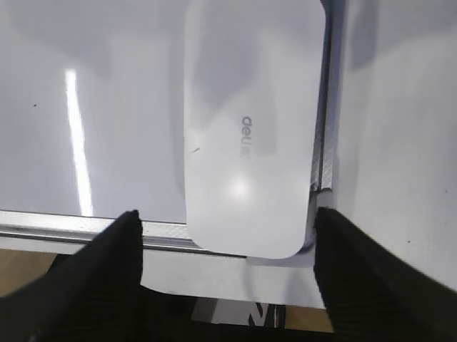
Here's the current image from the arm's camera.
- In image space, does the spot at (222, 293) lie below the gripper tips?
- Yes.
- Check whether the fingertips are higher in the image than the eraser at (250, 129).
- No.
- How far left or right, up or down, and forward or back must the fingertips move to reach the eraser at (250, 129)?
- The fingertips need to go 12 millimeters to the right, 19 millimeters up and 52 millimeters forward.
